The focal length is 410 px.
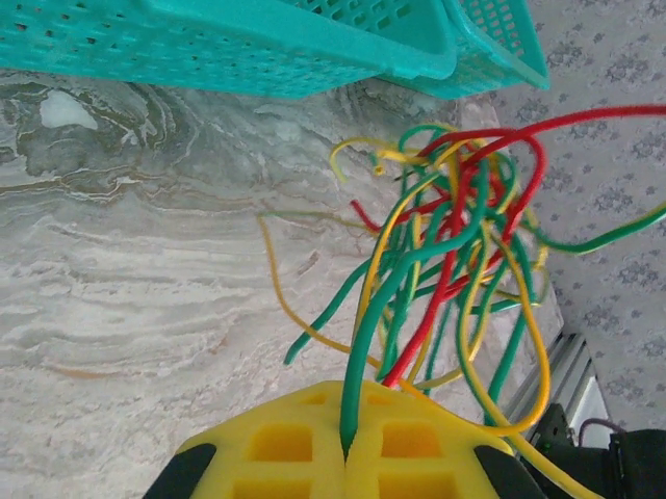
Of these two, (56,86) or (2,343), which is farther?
(56,86)

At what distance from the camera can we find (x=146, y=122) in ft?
0.671

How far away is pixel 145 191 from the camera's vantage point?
196mm

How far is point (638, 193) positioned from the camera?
584 mm

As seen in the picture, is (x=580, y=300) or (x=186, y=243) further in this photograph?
(x=580, y=300)

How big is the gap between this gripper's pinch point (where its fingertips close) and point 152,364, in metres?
0.121

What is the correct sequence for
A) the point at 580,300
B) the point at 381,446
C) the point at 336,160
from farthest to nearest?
the point at 580,300 > the point at 336,160 > the point at 381,446

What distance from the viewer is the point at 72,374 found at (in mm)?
157

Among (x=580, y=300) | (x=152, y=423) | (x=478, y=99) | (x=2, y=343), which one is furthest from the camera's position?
(x=580, y=300)

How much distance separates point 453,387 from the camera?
34.6cm

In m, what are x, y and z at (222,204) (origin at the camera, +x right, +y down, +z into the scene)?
(-0.064, -0.025, 0.226)

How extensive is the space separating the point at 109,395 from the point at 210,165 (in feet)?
0.409

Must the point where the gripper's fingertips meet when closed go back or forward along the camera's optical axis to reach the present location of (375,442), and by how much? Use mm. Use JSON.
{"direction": "back", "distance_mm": 28}

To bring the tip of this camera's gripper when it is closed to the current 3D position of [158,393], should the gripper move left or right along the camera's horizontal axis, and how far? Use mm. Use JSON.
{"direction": "left", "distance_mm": 80}

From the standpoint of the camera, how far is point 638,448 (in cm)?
34.8

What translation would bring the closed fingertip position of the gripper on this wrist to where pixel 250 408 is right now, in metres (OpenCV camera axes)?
(-0.046, 0.046, 0.115)

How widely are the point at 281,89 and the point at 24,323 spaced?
0.182m

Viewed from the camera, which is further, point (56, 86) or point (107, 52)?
point (56, 86)

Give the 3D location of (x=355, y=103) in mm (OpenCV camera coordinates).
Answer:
(15, -124, 345)

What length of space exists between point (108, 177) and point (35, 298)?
6.1 cm

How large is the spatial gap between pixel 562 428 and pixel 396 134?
0.392 m

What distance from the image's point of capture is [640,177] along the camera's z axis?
1.897 feet

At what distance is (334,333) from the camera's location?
263mm

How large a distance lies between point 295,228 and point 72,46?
146mm

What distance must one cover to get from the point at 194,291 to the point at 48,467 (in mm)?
87

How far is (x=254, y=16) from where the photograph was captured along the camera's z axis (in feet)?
0.408

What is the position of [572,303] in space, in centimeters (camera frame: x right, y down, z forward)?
(38.4, 8.7, 66.3)
